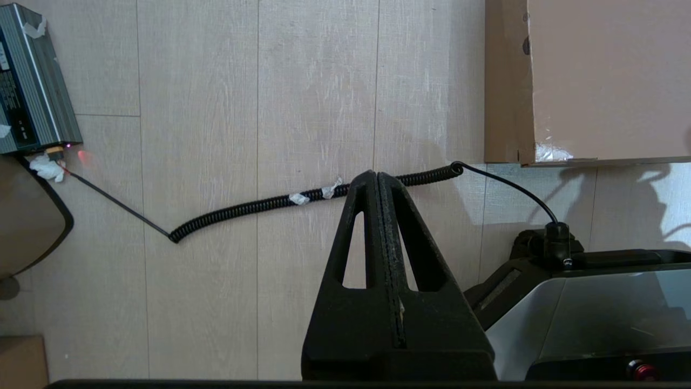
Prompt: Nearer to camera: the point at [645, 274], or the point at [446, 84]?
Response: The point at [645, 274]

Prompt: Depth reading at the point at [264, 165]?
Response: About 63.3 centimeters

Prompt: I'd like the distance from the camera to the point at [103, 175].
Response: About 62.8 centimeters

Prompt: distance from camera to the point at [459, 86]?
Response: About 62.7 centimeters

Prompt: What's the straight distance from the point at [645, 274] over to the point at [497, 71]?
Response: About 35.5 centimeters

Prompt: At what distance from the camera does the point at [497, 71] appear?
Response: About 57.0 centimeters

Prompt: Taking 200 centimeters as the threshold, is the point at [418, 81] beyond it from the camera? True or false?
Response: False

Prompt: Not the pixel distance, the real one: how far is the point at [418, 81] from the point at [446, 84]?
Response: About 5.2 centimeters

